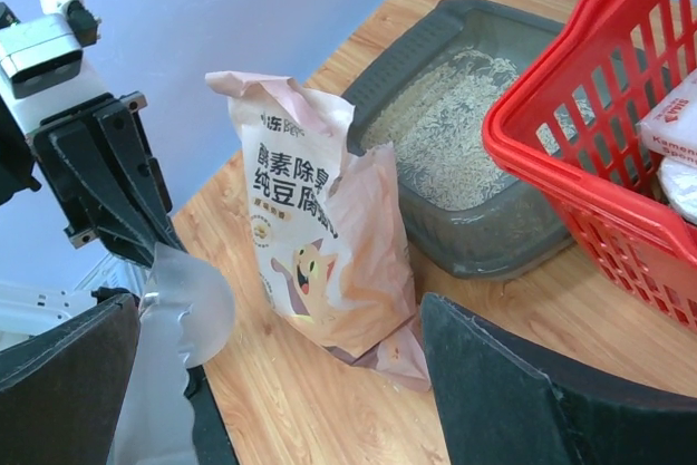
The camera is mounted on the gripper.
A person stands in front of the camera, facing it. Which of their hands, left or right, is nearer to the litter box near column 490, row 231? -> Left.
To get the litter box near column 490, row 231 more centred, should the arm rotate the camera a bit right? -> Yes.
